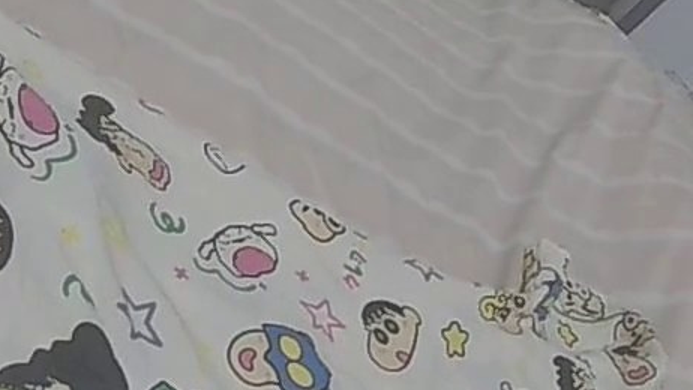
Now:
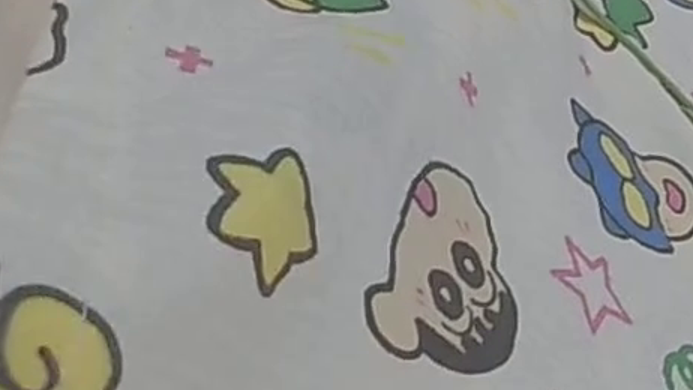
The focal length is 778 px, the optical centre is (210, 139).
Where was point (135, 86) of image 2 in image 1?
out of view
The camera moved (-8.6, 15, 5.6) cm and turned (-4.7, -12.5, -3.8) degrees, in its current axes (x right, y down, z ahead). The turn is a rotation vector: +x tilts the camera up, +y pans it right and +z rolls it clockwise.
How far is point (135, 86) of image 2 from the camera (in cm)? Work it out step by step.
In image 1: out of view, so can't triangulate
Depth by eye ≈ 12.7 cm
